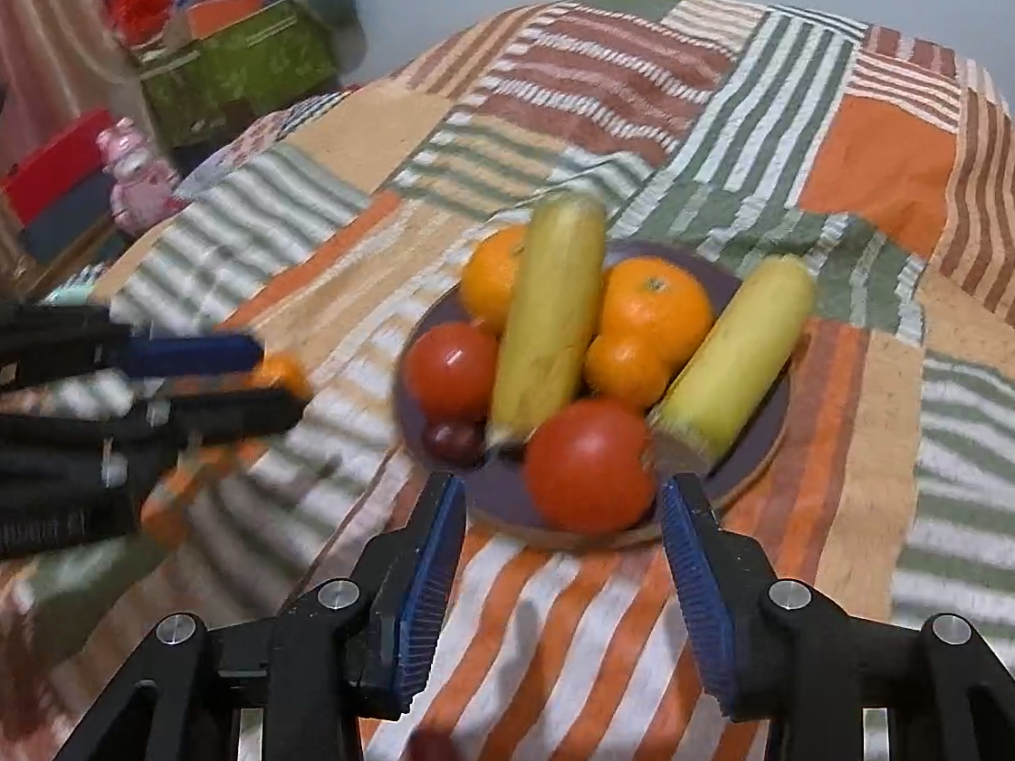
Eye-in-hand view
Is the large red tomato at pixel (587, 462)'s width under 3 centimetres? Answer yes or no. No.
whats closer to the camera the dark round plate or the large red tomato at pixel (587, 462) The large red tomato.
